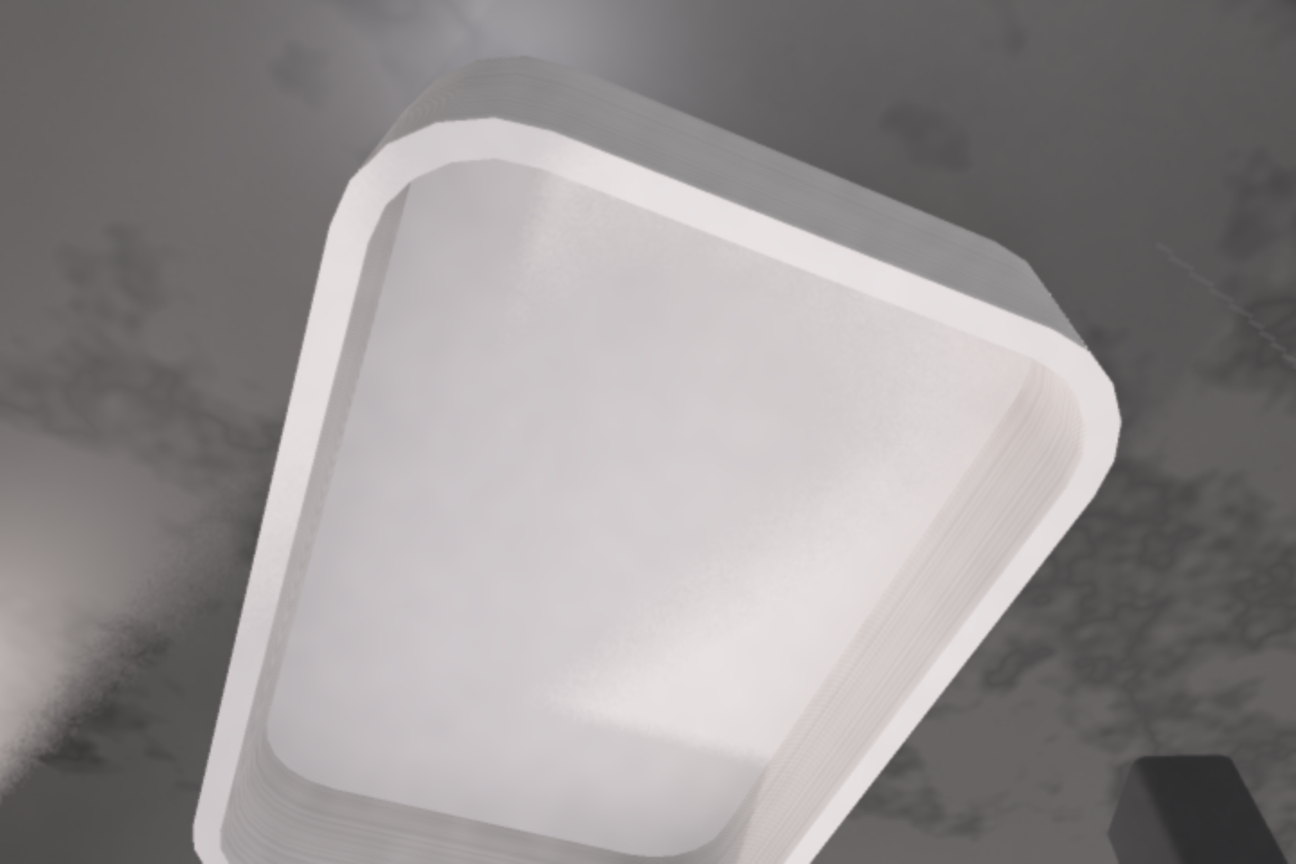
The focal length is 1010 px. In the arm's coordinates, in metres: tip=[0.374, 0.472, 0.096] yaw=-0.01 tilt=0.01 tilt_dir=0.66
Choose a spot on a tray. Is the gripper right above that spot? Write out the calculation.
Tray: pixel (630, 494)
Where the gripper would land: (593, 464)
Gap right in the image ≈ 0.005 m
Gap up in the image ≈ -0.006 m
Image right, in the arm's axes = (cos(yaw), sin(yaw)) = (cos(-0.01), sin(-0.01)) = (1.000, -0.010)
Image up, in the arm's axes = (-sin(yaw), cos(yaw)) = (0.010, 1.000)
Move = gap right × image right + gap up × image up = 0.005 × (1.000, -0.010) + (-0.006) × (0.010, 1.000) = (0.005, -0.006) m
Target = tip + move = (0.374, 0.472) + (0.005, -0.006) = (0.379, 0.466) m
Length of the move = √(0.005² + (-0.006)²) = 0.008 m
Lined up (within 0.02 m)? 0.008 < 0.02, so yes
